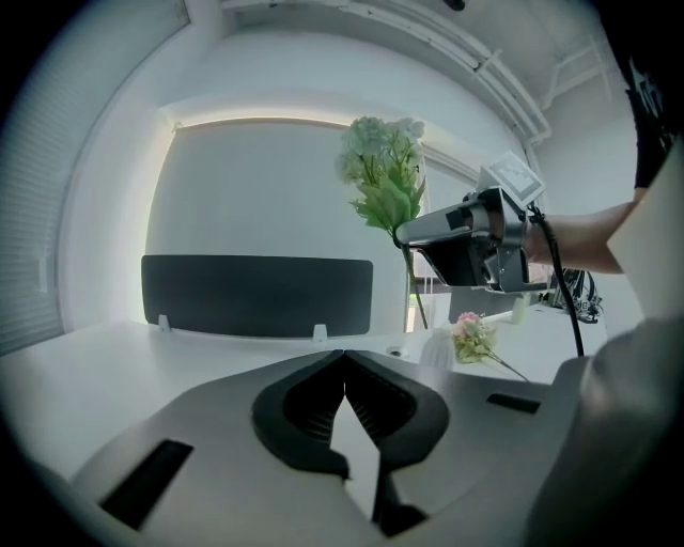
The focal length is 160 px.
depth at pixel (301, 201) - 0.612 m
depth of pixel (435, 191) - 0.811 m
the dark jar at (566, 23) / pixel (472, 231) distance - can't see any dark jar
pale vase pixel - (434, 347)
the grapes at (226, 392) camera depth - not found
